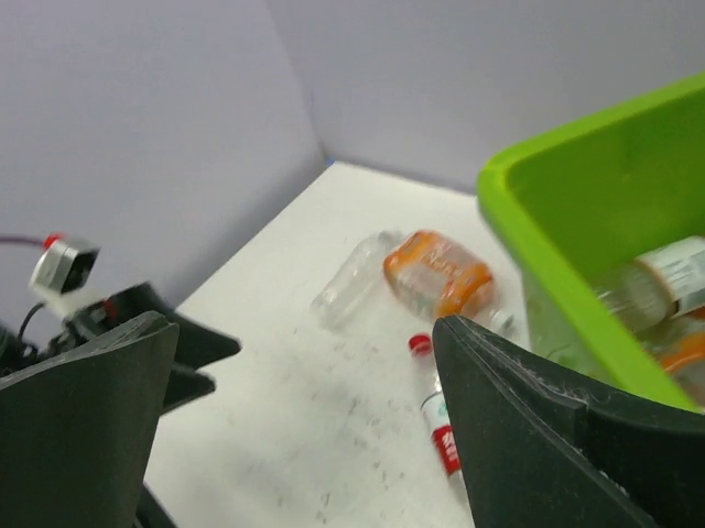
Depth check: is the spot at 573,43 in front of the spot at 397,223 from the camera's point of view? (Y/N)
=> Y
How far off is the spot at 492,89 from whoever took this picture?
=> 71.3 cm
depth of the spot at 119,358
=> 10.3 cm
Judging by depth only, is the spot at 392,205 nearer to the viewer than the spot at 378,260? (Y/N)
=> N
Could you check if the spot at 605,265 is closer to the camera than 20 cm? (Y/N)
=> N
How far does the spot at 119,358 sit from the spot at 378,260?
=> 69.2 cm
